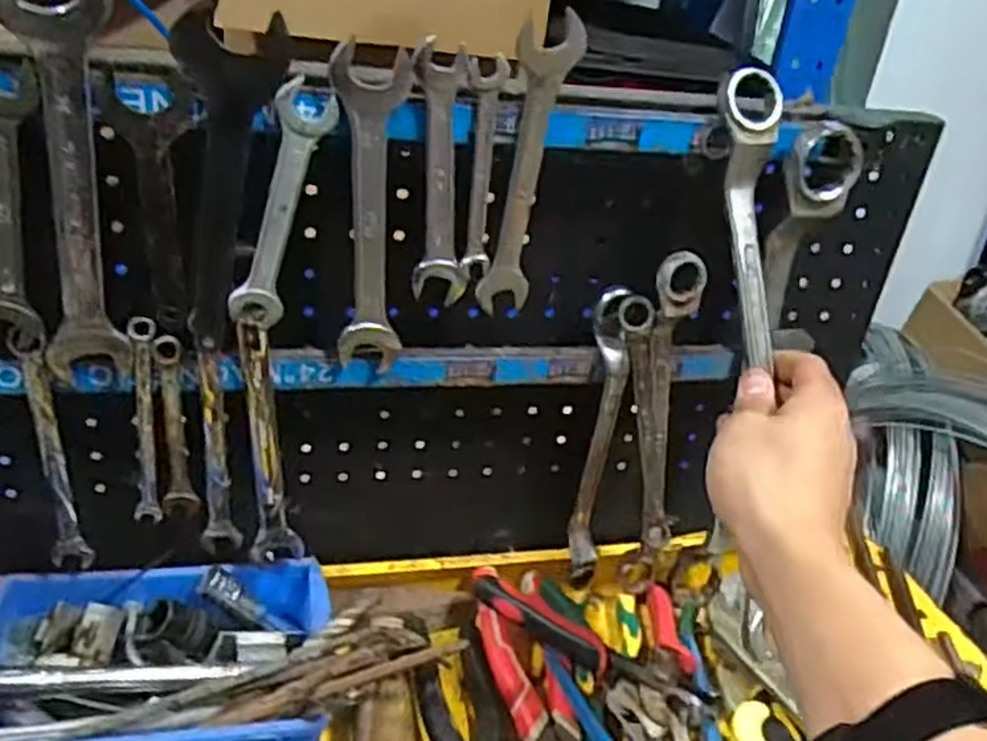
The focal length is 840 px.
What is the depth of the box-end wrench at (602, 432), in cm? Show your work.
Opposite edges: (616, 286), (583, 578)
True span parallel to the image plane ≈ 20.0 cm
Apparent span = √((616 − 583)² + (578 − 286)²) = 294 px
Distance from the camera = focal length × true span ÷ apparent span = 840 × 20.0 ÷ 294 = 57.1 cm
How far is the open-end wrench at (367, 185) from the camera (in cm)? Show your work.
Opposite edges: (348, 39), (348, 362)
True span parallel to the image plane ≈ 16.9 cm
Apparent span = 362 − 39 = 323 px
Distance from the camera = focal length × true span ÷ apparent span = 840 × 16.9 ÷ 323 = 44.0 cm
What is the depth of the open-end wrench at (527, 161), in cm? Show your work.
Opposite edges: (567, 9), (517, 310)
True span parallel to the image plane ≈ 16.2 cm
Apparent span = √((567 − 517)² + (310 − 9)²) = 305 px
Distance from the camera = focal length × true span ÷ apparent span = 840 × 16.2 ÷ 305 = 44.6 cm
